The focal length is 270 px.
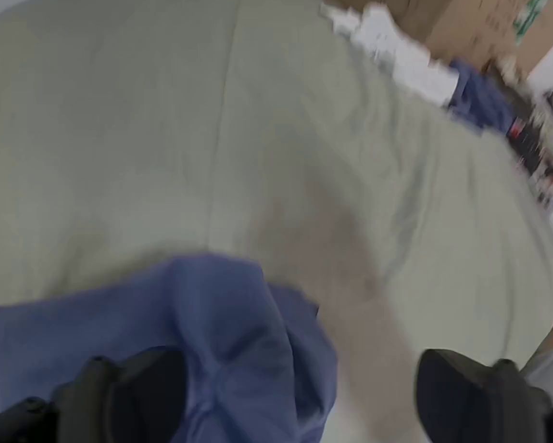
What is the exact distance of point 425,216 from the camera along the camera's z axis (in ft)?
0.921

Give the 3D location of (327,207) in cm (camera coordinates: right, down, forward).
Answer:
(4.7, -1.3, 24.9)

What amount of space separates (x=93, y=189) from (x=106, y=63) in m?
0.206

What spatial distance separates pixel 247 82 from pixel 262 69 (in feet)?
0.137

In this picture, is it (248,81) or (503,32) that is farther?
(503,32)

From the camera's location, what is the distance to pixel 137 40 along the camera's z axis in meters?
0.314

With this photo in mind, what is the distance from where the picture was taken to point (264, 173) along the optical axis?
24.9 cm

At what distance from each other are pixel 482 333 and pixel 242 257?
269 mm

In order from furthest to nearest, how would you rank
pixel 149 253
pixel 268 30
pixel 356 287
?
pixel 268 30 > pixel 356 287 > pixel 149 253

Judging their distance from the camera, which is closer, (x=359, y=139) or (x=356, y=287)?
(x=356, y=287)

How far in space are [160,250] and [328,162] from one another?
0.184 metres

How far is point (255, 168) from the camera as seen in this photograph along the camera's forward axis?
0.249 m

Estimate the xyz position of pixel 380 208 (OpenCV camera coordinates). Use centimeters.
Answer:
(10.6, -1.4, 26.7)

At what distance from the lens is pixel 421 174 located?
1.033 feet

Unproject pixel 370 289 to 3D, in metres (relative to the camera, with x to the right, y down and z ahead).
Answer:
(0.080, 0.059, 0.220)

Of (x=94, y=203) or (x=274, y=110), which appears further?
(x=274, y=110)

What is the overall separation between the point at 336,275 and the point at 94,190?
21.7 cm

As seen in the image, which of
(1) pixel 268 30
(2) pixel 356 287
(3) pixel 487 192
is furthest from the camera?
(1) pixel 268 30

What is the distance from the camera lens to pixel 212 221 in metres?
0.215

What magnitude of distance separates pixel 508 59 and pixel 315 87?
0.646m

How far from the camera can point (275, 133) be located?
27.8 centimetres

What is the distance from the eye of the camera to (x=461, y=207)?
31.0 cm

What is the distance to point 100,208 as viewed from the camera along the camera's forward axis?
0.195 metres
